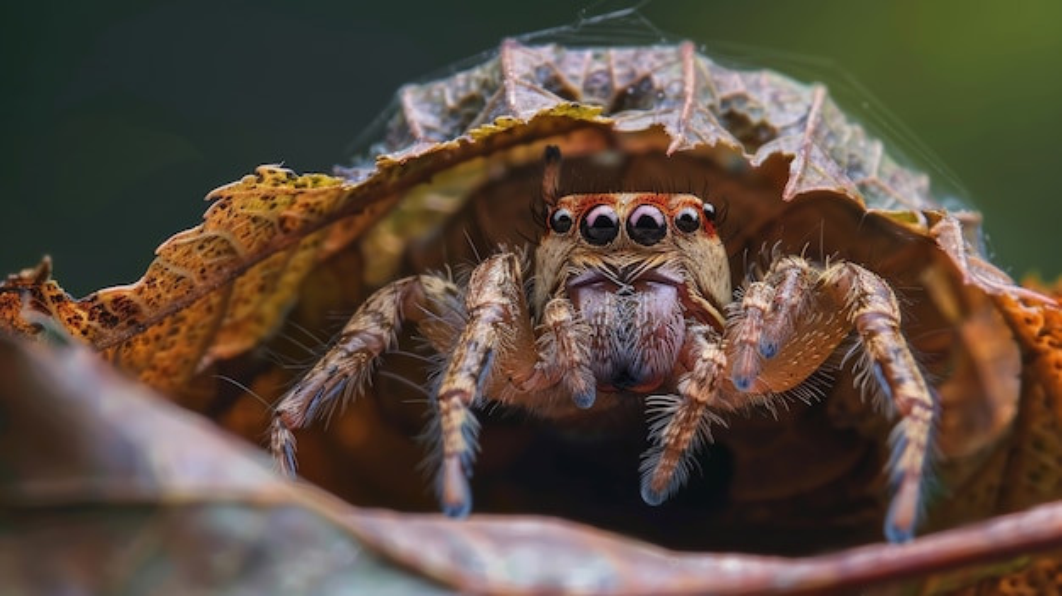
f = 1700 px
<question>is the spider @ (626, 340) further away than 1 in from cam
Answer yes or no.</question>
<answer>Yes</answer>
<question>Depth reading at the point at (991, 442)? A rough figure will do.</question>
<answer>I'd say 2 in.</answer>
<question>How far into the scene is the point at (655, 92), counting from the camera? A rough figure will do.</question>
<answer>About 2 in from the camera.</answer>
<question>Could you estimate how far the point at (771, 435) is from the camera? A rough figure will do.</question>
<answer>It's roughly 2 in from the lens.</answer>
